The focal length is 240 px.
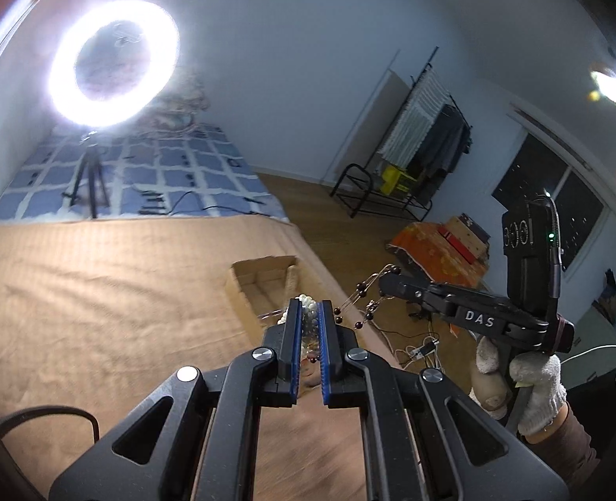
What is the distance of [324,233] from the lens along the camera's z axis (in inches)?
61.50

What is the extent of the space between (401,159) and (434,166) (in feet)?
1.143

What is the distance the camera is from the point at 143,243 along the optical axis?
417 mm

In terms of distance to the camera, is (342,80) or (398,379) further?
(342,80)

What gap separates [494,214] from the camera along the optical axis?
2541mm

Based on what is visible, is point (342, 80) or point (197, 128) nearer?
point (197, 128)

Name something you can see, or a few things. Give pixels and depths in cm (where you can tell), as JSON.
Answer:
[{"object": "white pearl necklace", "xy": [307, 307]}, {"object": "clothes rack", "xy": [421, 127], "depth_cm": 180.6}]

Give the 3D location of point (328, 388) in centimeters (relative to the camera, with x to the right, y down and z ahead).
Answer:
(0.7, 4.5, 7.0)

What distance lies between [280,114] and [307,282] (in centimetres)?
152.0

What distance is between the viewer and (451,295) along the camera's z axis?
144mm

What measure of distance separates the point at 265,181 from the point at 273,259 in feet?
4.598

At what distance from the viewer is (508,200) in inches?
93.97

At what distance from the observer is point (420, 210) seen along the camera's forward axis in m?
3.148

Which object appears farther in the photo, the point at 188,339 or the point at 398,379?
the point at 188,339

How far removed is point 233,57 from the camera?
1.083 meters

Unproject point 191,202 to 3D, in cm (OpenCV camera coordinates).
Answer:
(-32.9, -13.4, 62.3)

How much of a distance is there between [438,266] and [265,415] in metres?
1.582

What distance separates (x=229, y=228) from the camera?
0.592m
